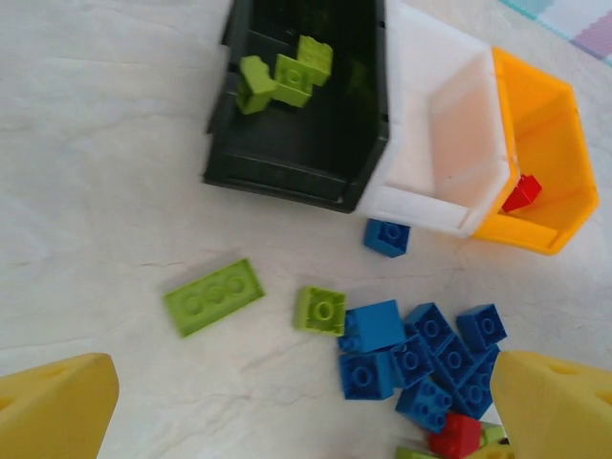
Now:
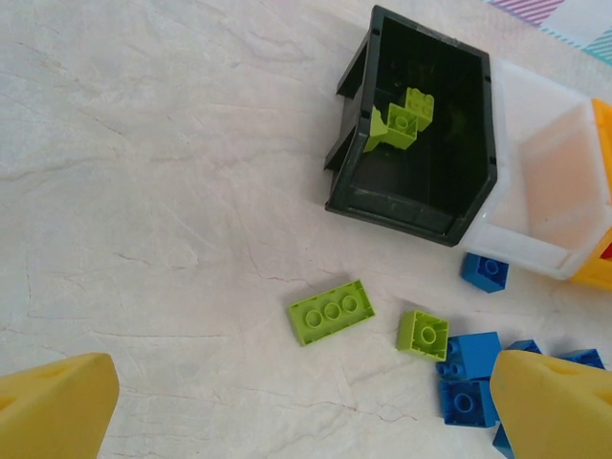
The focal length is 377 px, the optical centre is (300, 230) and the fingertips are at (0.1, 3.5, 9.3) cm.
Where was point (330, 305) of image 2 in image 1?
[213, 289]
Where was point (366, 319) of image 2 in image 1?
[257, 300]
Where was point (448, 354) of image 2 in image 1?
[345, 328]
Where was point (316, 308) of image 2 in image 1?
[197, 294]
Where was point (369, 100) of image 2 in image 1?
[239, 51]
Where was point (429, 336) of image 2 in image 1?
[326, 311]
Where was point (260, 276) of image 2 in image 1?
[130, 264]
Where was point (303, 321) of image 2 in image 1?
[182, 311]
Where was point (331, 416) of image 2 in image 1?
[220, 409]
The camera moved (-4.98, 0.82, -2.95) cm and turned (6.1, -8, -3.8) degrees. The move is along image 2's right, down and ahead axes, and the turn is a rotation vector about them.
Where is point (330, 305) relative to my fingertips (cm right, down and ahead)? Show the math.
In image 1: (213, 289)
Lens distortion: small
Without the rotation = (213, 289) rotated by (-6.1, 8, 3.8) degrees = (261, 325)
Parallax in x = 261 - 330 = -69 px
Pixels from centre = 261 - 300 = -39 px
Depth = (focal length * move right - pixels from centre * move ahead) / parallax = (377 * (-4.98) - (-39) * (-2.95)) / (-69) = (-1877.46 - 115.05) / (-69) = -1992.51 / (-69) = 28.9 cm
Right of the camera = (x - centre x) * depth / focal length = (330 - 300) * 28.9 / 377 = 2.3 cm
Down from the camera = (y - centre y) * depth / focal length = (305 - 230) * 28.9 / 377 = 5.7 cm
From the fingertips = (right, down, depth) - fingertips = (2.3, 5.7, 28.9) - (0.1, 3.5, 9.3) = (2.2, 2.2, 19.6) cm
Is that point where the fingertips would close? no
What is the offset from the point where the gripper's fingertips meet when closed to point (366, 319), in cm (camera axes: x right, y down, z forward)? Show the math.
In image 1: (257, 300)
Lens distortion: small
Without the rotation = (257, 300) rotated by (-6.1, 8, 3.8) degrees = (303, 341)
Parallax in x = 303 - 366 = -63 px
Pixels from centre = 303 - 300 = 3 px
Depth = (focal length * move right - pixels from centre * move ahead) / parallax = (377 * (-4.98) - 3 * (-2.95)) / (-63) = (-1877.46 - (-8.85)) / (-63) = -1868.61 / (-63) = 29.7 cm
Right of the camera = (x - centre x) * depth / focal length = (366 - 300) * 29.7 / 377 = 5.2 cm
Down from the camera = (y - centre y) * depth / focal length = (319 - 230) * 29.7 / 377 = 7.0 cm
From the fingertips = (right, down, depth) - fingertips = (5.2, 7.0, 29.7) - (0.1, 3.5, 9.3) = (5.1, 3.5, 20.4) cm
Is that point where the fingertips would close? no
